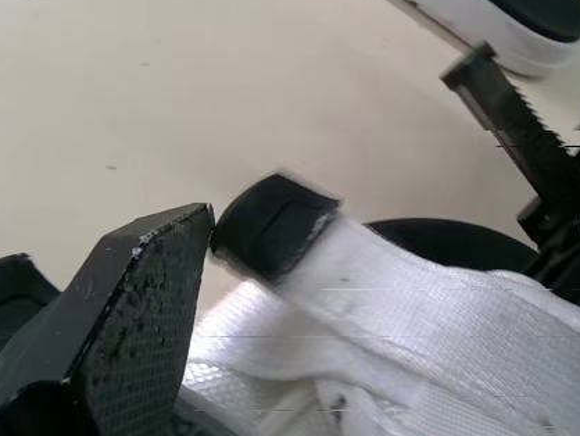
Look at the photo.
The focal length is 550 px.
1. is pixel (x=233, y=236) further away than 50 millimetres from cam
Yes.
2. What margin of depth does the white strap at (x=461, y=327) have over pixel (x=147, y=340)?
25 millimetres.
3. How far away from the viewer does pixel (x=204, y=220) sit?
97 millimetres.
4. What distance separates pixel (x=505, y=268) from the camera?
151 millimetres.
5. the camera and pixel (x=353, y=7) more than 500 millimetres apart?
No.
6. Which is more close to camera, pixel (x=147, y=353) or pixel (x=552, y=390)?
Pixel (x=147, y=353).
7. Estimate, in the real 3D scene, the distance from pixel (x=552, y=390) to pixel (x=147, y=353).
70 millimetres.
